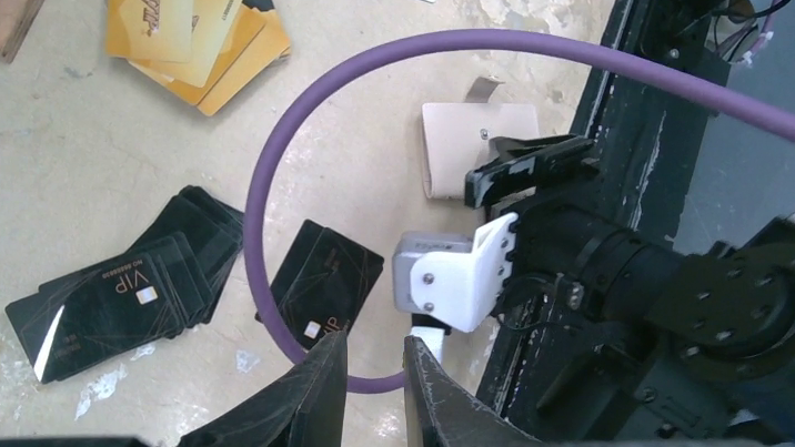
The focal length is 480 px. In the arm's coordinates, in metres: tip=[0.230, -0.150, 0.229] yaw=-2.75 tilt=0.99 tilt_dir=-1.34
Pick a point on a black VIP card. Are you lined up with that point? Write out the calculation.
Black VIP card: pixel (331, 268)
Going straight down, the gripper lands at: (316, 334)
Gap right in the picture ≈ 0.011 m
Gap up in the picture ≈ 0.050 m
Picture right, in the arm's axes = (cos(yaw), sin(yaw)) = (cos(-2.75), sin(-2.75)) = (-0.924, -0.382)
Picture up, in the arm's axes = (-sin(yaw), cos(yaw)) = (0.382, -0.924)
Move = gap right × picture right + gap up × picture up = 0.011 × (-0.924, -0.382) + 0.050 × (0.382, -0.924) = (0.009, -0.050) m
Target = tip + move = (0.230, -0.150) + (0.009, -0.050) = (0.239, -0.200) m
Distance to move = √(0.009² + (-0.050)²) = 0.051 m
Lined up (within 0.02 m)? 0.051 ≥ 0.02, so no
